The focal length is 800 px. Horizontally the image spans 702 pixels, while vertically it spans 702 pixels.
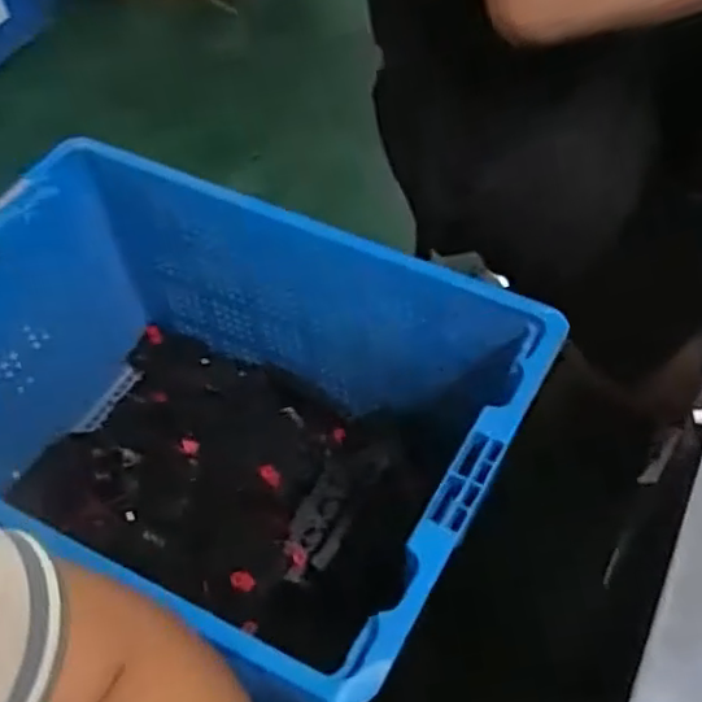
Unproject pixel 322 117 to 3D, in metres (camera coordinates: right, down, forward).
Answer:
(-0.049, -0.429, 1.557)

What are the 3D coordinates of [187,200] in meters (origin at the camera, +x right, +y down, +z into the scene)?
(-0.170, -0.154, 0.876)

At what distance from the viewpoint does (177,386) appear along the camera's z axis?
3.358 feet

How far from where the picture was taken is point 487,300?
75.0 cm

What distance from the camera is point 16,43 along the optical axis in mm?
2166

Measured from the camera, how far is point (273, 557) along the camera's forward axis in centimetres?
80.3

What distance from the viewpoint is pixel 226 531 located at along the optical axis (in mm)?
814

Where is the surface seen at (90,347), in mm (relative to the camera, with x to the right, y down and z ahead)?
(-314, 1, 996)

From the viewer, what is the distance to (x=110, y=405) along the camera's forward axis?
42.19 inches

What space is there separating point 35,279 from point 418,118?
444 millimetres

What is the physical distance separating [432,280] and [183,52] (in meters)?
1.67

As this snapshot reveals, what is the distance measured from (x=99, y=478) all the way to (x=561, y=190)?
0.60 meters

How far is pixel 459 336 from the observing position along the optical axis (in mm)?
795

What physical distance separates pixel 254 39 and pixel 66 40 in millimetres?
483

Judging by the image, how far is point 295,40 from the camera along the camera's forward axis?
218.1 centimetres

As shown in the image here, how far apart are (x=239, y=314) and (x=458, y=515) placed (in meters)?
0.47

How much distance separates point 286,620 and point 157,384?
0.39 metres

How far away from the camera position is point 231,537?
2.664 feet
